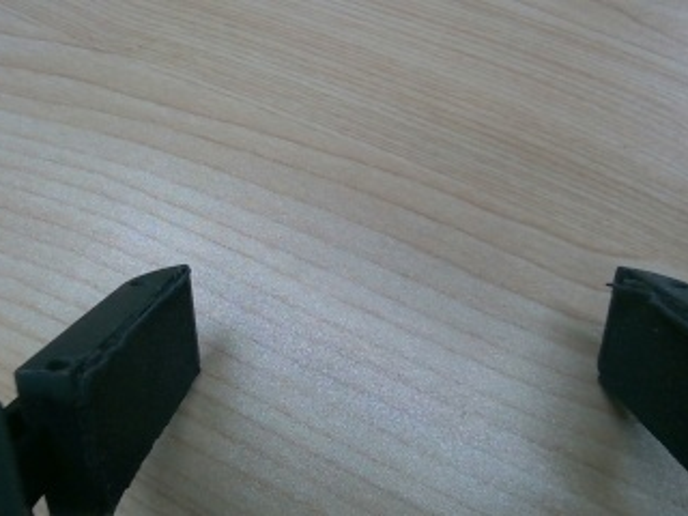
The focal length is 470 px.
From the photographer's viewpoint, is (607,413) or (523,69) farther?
(523,69)

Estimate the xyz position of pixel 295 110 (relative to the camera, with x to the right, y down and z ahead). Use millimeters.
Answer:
(-14, -42, 134)

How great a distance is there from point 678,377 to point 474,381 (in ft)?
0.128

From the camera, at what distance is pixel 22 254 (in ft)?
0.376

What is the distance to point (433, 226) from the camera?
0.376 ft

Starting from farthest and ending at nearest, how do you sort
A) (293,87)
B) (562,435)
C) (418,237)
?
(293,87) → (418,237) → (562,435)

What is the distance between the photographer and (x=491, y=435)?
0.092 meters

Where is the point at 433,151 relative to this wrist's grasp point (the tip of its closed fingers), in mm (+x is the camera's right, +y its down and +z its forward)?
(12, -35, 13)

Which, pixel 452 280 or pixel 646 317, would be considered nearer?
pixel 646 317

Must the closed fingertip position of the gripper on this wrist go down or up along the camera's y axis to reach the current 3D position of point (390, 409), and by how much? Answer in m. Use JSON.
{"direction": "down", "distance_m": 0.025}

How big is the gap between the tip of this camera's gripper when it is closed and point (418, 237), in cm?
1.3

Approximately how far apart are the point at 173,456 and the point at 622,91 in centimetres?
15.1

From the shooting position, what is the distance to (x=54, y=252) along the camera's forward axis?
0.114 metres

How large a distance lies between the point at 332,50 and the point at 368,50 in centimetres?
1.1

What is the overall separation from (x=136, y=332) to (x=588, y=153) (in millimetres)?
117

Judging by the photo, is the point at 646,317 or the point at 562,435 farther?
the point at 562,435

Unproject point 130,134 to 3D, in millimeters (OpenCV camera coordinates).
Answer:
(-60, -35, 131)

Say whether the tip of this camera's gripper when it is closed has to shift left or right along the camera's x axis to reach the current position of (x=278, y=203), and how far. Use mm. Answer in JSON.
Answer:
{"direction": "left", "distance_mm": 28}

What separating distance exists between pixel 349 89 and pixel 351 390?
0.285ft

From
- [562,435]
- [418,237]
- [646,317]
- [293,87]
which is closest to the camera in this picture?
[646,317]

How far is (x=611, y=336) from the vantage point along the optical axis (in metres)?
0.080

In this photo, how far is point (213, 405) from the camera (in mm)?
97

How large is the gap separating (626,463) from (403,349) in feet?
0.158

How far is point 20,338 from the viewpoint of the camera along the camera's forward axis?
0.105 m

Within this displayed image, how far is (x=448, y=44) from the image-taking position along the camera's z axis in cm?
14.5

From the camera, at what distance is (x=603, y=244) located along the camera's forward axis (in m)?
0.111

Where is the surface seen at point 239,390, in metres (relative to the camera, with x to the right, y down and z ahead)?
(-0.022, 0.028, 0.098)
